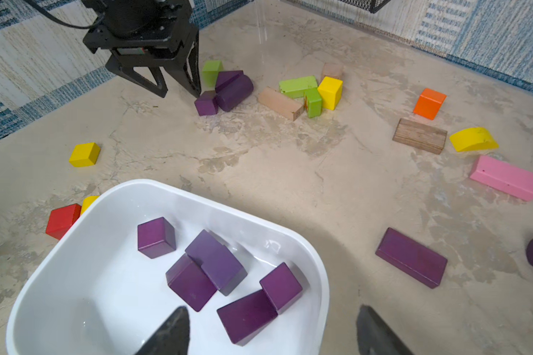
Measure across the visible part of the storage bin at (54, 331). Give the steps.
Physical span: about 25.5 cm
Edge pixels: (20, 292), (329, 292)
Span in the image = 329 - 20 = 309 px
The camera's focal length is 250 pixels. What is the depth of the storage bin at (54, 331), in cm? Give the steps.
Depth = focal length * physical span / span in the image = 250 * 25.5 / 309 = 20.6 cm
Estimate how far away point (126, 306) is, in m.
0.26
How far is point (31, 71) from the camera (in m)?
0.46
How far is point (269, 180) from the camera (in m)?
0.32
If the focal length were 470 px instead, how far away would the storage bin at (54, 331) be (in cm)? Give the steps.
Depth = focal length * physical span / span in the image = 470 * 25.5 / 309 = 38.8 cm
